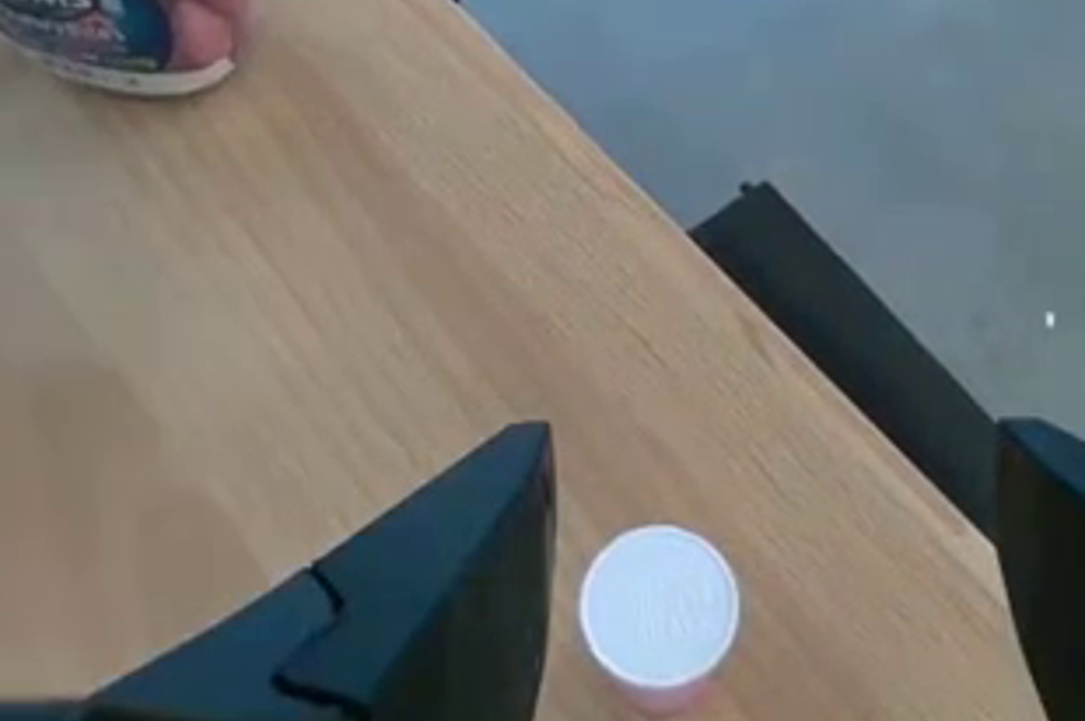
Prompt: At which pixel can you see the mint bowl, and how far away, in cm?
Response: No mint bowl in view, so I can't say.

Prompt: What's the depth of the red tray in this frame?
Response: I don't see the red tray anywhere in the frame.

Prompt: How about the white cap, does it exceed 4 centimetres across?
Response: no

